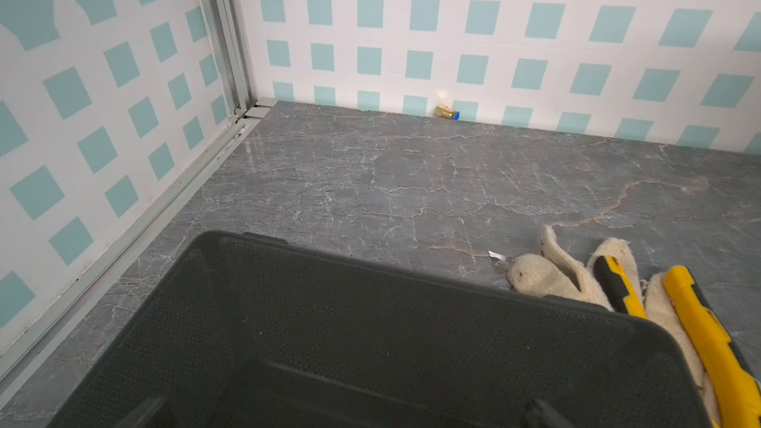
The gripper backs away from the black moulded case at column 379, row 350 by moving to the left.
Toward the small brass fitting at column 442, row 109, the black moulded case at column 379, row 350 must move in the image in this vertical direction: up.
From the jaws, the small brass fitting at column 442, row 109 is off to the right as seen in the photo.
